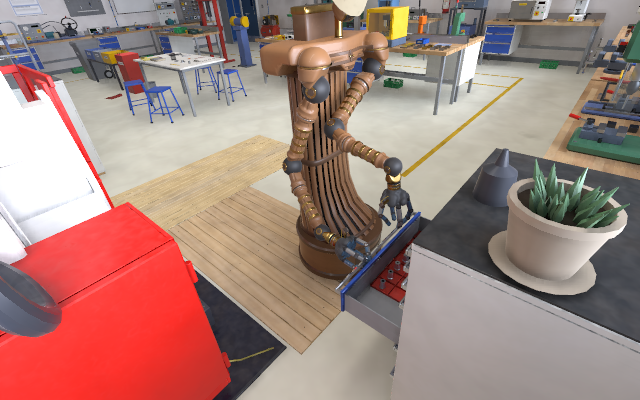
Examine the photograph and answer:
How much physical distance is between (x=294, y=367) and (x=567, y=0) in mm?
8173

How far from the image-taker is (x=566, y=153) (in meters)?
1.654

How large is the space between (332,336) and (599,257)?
1.328 m

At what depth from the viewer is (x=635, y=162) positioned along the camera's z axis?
151.2 cm

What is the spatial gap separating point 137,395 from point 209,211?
1.915 meters

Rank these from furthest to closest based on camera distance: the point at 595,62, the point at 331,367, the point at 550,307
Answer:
the point at 595,62 > the point at 331,367 > the point at 550,307

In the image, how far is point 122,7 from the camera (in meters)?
9.450

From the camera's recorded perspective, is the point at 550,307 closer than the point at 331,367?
Yes

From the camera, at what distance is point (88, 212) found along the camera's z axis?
1479 mm

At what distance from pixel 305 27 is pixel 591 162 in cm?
153.5

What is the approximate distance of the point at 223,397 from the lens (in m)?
1.551

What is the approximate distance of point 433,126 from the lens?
4.268m

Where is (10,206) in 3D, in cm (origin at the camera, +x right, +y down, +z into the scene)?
(-127.5, 2.7, 131.5)

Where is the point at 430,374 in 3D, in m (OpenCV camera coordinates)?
(0.388, 0.613, 1.122)

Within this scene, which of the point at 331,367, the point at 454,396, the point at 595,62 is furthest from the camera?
the point at 595,62

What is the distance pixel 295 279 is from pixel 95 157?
2.832 m

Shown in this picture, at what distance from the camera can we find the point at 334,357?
5.551 ft

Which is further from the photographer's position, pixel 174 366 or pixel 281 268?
pixel 281 268

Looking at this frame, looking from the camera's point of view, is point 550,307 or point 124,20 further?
point 124,20

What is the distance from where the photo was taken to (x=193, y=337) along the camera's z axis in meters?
1.195

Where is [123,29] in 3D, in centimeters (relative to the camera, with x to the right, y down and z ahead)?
(-590.6, -512.5, 959.3)

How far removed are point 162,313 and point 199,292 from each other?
3.650 ft

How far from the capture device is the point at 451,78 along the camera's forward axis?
4.919 metres
